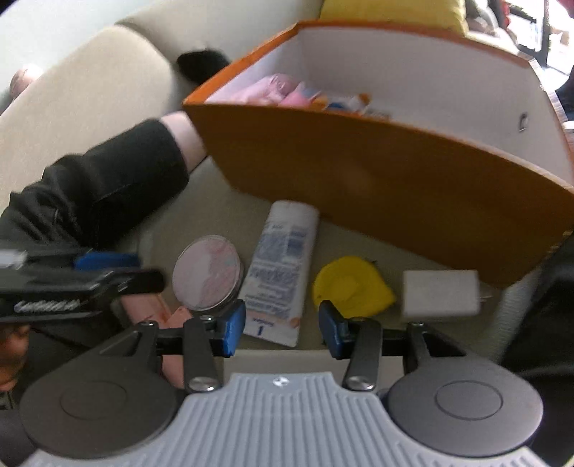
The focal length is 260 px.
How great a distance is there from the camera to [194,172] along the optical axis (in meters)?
0.306

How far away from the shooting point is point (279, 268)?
176mm

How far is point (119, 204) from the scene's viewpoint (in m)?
0.240

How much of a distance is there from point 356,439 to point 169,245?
0.817ft

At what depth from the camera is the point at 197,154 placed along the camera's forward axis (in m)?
0.305

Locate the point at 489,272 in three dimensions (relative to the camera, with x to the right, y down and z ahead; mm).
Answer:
(140, 20, 143)

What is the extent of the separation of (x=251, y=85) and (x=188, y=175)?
12.6 cm

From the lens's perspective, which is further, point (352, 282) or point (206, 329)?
point (352, 282)

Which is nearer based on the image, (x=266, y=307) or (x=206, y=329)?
(x=206, y=329)

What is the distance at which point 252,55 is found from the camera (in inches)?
8.86

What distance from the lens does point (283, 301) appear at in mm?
168

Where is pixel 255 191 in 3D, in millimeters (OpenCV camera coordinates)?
(-26, -46, 236)

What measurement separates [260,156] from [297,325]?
4.64 inches

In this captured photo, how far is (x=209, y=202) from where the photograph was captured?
26.5 centimetres

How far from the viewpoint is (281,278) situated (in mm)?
173

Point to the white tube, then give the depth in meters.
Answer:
(283, 266), 0.176 meters

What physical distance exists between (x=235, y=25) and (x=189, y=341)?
2.124ft

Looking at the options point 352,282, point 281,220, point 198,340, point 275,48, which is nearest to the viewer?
point 198,340
